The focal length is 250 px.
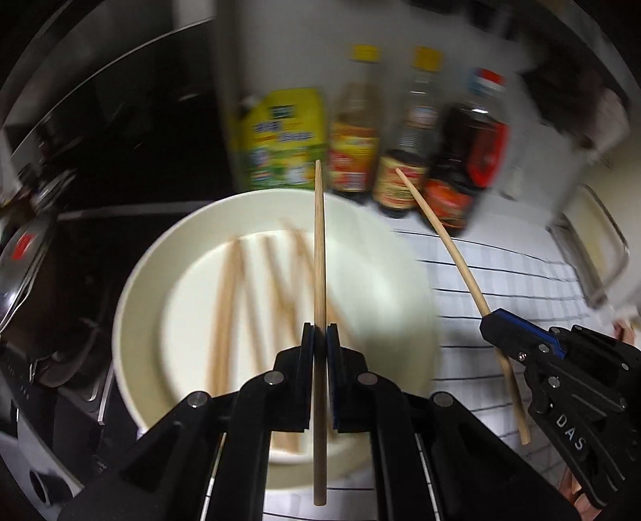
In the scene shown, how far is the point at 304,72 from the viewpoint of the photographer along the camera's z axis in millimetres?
265

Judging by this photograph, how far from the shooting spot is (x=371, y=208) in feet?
1.239

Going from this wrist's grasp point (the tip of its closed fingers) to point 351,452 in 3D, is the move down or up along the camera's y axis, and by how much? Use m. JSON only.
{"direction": "down", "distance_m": 0.105}

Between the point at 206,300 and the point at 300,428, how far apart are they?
21.5cm

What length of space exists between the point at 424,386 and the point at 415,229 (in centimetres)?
25.9

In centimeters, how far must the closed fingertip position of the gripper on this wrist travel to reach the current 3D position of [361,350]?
10.7

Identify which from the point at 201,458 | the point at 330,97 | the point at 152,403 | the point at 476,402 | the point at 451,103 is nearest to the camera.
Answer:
the point at 201,458

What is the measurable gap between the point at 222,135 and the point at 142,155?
163 millimetres

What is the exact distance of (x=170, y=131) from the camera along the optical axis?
26.4 centimetres

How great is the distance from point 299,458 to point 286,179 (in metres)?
0.365

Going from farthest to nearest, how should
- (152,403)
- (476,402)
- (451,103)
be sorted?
1. (451,103)
2. (476,402)
3. (152,403)

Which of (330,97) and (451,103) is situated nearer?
(451,103)

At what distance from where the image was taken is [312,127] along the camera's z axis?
1.054 ft

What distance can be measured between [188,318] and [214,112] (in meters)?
0.254

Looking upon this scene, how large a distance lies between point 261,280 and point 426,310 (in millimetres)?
170

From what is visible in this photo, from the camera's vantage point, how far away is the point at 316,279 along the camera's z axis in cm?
14.2

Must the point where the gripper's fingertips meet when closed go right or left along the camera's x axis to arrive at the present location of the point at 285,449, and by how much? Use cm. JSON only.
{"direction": "left", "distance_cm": 2.8}

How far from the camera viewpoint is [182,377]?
7.65 inches

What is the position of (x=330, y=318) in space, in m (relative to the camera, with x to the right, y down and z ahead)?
(0.011, 0.049, 0.238)

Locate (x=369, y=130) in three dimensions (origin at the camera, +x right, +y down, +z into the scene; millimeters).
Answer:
(63, -173, 266)

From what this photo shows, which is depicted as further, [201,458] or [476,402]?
[476,402]

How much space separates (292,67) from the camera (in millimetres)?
259

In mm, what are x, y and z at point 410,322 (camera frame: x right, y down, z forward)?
(86, 51, 217)

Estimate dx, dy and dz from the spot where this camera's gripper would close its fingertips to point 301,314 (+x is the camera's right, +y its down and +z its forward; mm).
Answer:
(-17, 10, 108)

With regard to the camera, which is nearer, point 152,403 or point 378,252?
point 152,403

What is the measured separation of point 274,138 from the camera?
0.330m

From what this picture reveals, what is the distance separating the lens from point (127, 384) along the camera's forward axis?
0.137m
